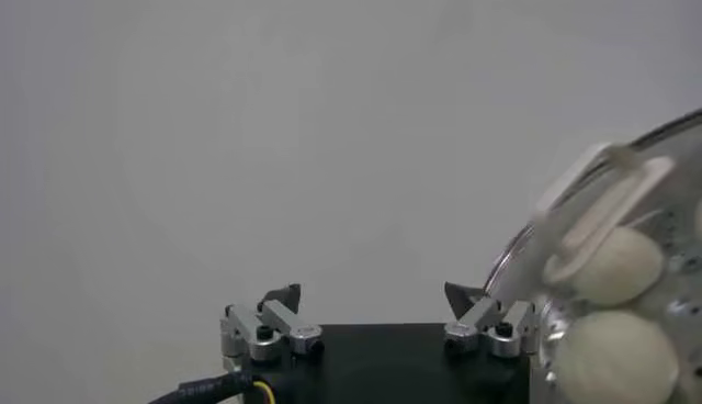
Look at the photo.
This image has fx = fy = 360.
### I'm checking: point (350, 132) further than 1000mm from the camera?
no

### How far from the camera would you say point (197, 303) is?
603mm

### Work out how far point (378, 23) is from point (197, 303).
547mm

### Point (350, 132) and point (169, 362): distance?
494mm

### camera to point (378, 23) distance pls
574mm

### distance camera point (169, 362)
608mm

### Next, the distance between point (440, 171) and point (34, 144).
667mm

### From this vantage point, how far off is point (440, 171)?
587mm

